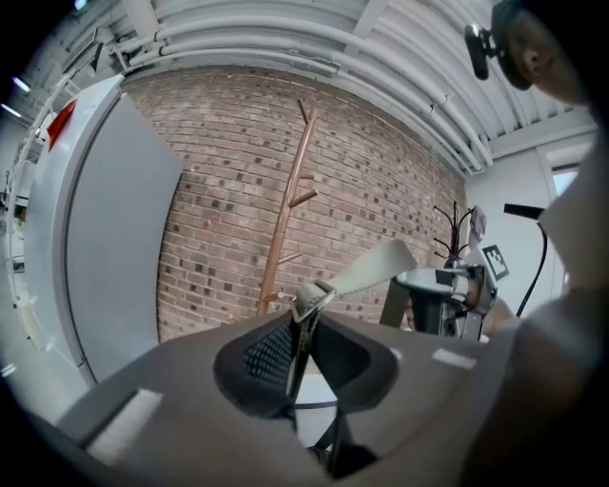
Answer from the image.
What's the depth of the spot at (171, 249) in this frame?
Estimated at 24.2 in.
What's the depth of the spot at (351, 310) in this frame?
Estimated at 32.0 in.
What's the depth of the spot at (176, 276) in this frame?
Estimated at 24.4 in.
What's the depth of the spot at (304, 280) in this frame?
Estimated at 29.9 in.
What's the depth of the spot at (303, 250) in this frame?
Estimated at 29.7 in.
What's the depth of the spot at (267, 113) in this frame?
Estimated at 27.9 in.
